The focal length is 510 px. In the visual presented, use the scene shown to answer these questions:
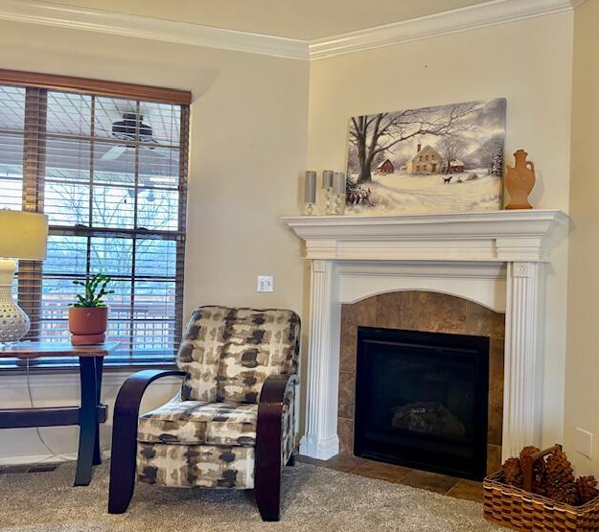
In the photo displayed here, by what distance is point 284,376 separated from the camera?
8.66 ft

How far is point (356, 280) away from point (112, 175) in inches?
65.4

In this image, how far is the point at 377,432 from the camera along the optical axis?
3.20 metres

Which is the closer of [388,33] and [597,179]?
[597,179]

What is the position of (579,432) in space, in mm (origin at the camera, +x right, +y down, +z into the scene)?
(1361, 811, 2508)

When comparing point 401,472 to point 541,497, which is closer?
point 541,497

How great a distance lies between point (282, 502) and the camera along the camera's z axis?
2.47 meters

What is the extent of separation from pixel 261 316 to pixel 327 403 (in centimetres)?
69

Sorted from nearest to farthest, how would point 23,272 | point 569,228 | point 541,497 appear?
point 541,497, point 569,228, point 23,272

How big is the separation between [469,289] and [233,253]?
57.4 inches

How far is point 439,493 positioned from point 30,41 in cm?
343

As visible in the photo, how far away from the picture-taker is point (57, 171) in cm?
316

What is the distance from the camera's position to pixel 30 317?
309 cm

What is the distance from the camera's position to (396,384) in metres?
3.20

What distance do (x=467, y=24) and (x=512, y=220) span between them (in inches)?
47.2

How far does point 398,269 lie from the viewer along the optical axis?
3.06 meters

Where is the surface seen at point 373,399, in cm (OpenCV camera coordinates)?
(46, 84, 324)

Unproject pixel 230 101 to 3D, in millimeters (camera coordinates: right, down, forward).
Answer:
(-447, -1067, 3324)

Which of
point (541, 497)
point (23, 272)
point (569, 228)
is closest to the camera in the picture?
point (541, 497)

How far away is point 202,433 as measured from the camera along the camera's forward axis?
2.28m

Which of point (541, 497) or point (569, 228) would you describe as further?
point (569, 228)

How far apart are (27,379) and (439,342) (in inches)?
95.7

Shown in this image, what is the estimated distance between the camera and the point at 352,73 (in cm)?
324
